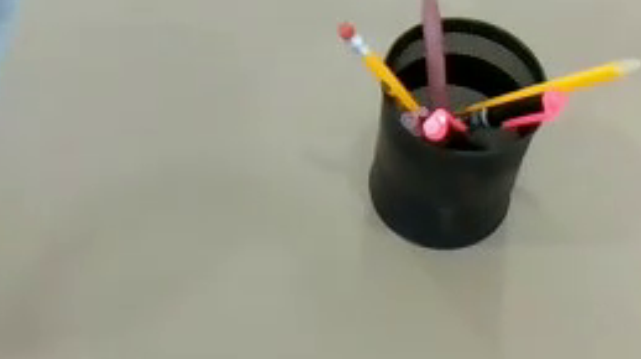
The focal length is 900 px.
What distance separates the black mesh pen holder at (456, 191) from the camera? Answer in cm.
It's 43.6cm away.

